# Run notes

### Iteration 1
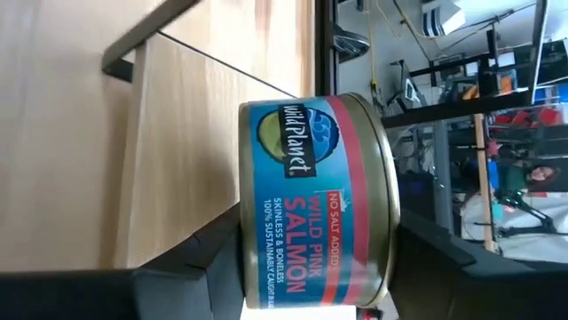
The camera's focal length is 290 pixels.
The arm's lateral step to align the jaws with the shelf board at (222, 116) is 5 cm left.

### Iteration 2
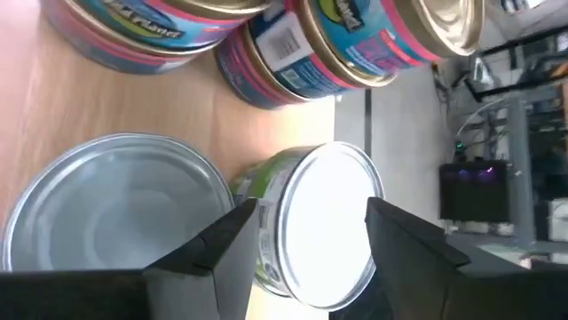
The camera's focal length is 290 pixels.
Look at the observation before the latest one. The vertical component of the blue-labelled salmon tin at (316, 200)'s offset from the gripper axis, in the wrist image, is 2 cm up.
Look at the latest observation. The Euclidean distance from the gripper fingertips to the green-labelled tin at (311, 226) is 3 cm.
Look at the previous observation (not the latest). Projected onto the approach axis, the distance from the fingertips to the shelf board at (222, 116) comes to 6 cm.
